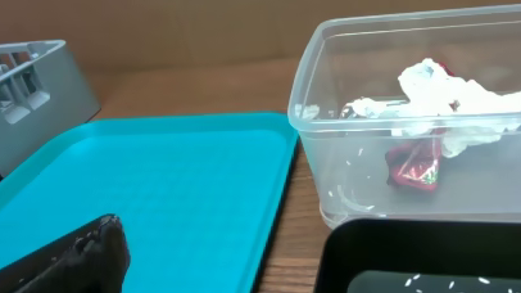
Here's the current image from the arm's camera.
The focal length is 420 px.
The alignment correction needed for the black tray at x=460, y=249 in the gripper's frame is 87 mm right and 135 mm down.
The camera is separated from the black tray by 266 mm.
